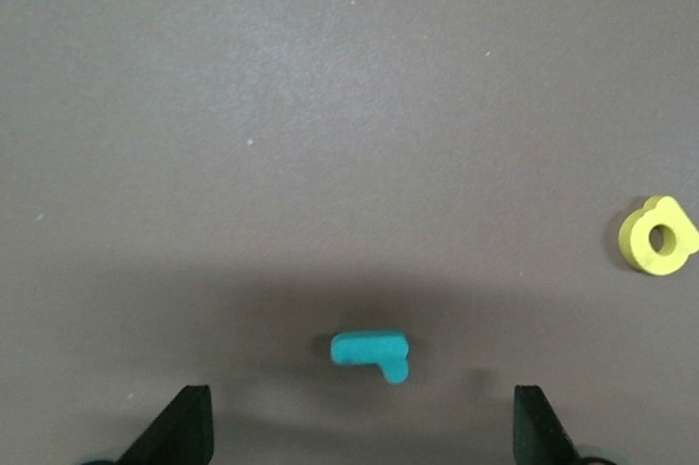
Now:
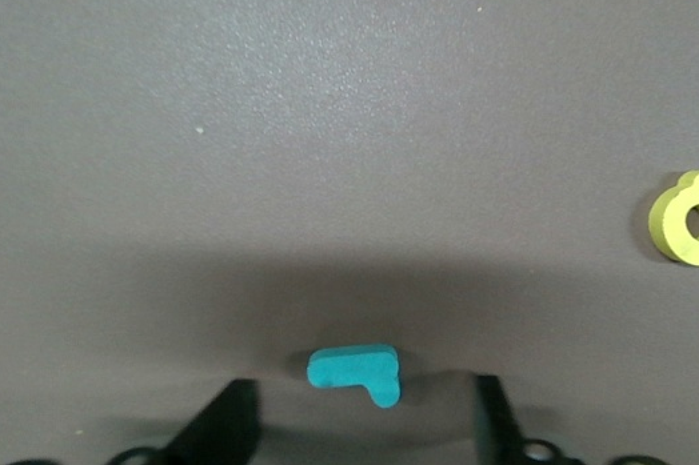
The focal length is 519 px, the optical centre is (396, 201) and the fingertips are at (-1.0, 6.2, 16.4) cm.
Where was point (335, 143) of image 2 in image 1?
[363, 158]
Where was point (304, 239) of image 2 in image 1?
[333, 239]
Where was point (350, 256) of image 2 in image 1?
[370, 255]
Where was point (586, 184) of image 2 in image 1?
[569, 203]
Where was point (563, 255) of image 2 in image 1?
[548, 262]
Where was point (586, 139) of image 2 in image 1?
[570, 165]
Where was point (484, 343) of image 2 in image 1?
[480, 334]
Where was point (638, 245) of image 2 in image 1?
[609, 256]
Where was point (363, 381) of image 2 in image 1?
[378, 360]
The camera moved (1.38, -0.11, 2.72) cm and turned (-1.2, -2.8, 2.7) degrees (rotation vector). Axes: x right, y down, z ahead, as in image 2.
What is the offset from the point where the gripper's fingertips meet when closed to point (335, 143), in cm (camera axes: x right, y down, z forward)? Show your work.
Match in image 1: (363, 158)
Lens distortion: small
With the camera's turn undone = (363, 158) rotated by (1.2, 2.8, -2.7) degrees = (386, 148)
Disparity in x = 386 - 335 = 51 px
Pixels from centre = 386 - 396 = -10 px
Depth = (focal length · move right - pixels from centre · move ahead) / disparity = (519 · 1.38 - (-10) · 2.72) / 51 = (716.22 - (-27.2)) / 51 = 743.42 / 51 = 14.6 cm
Right of the camera = (x - centre x) · depth / focal length = (335 - 396) · 14.6 / 519 = -1.7 cm
Down from the camera = (y - centre y) · depth / focal length = (143 - 201) · 14.6 / 519 = -1.6 cm
Offset = (right, down, depth) - fingertips = (-1.7, -1.6, 14.6) - (-1.0, 6.2, 16.4) = (-0.7, -7.8, -1.8) cm
Between the fingers? no
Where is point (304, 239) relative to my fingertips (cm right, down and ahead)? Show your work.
Match in image 1: (333, 239)
Lens distortion: small
With the camera's turn undone = (333, 239) rotated by (1.2, 2.8, -2.7) degrees = (360, 230)
Disparity in x = 360 - 304 = 56 px
Pixels from centre = 360 - 396 = -36 px
Depth = (focal length · move right - pixels from centre · move ahead) / disparity = (519 · 1.38 - (-36) · 2.72) / 56 = (716.22 - (-97.92)) / 56 = 814.14 / 56 = 14.5 cm
Right of the camera = (x - centre x) · depth / focal length = (304 - 396) · 14.5 / 519 = -2.6 cm
Down from the camera = (y - centre y) · depth / focal length = (239 - 201) · 14.5 / 519 = 1.1 cm
Offset = (right, down, depth) - fingertips = (-2.6, 1.1, 14.5) - (-1.0, 6.2, 16.4) = (-1.6, -5.1, -1.9) cm
Between the fingers? no
